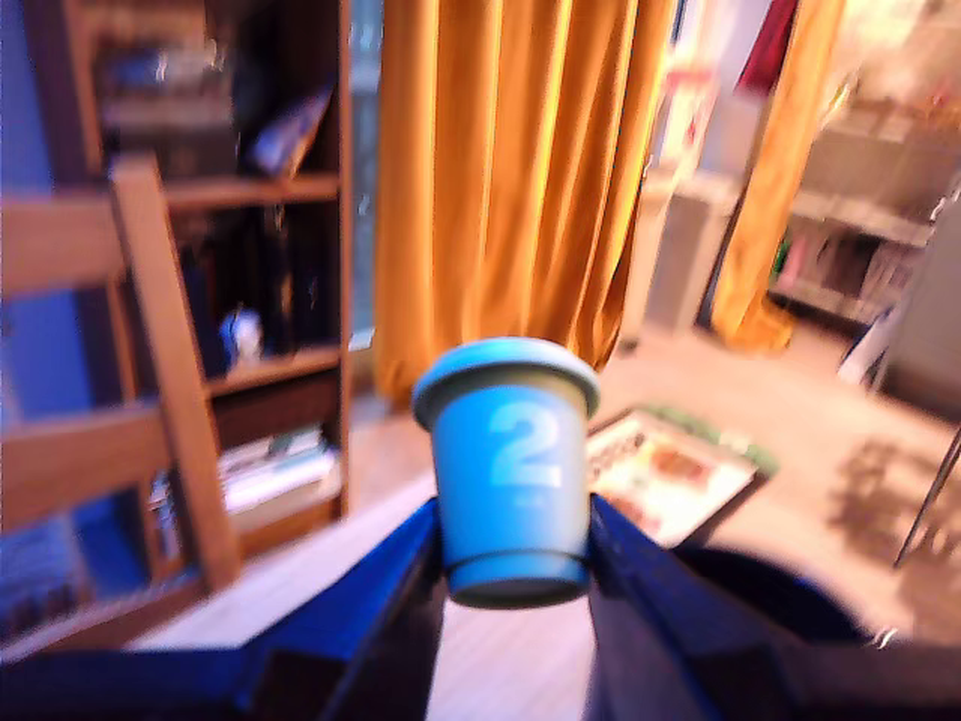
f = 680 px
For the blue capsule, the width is 26 mm.
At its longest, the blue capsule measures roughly 47 mm.
